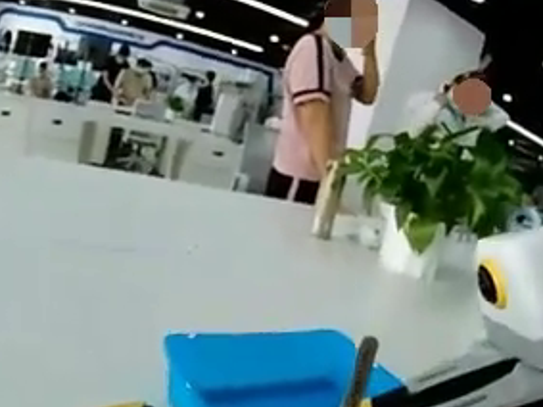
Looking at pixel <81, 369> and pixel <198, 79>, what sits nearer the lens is pixel <81, 369>.
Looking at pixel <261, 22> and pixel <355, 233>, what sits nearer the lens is pixel <355, 233>.
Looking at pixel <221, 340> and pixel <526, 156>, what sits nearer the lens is pixel <221, 340>.
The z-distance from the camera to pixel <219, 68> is 519 cm.
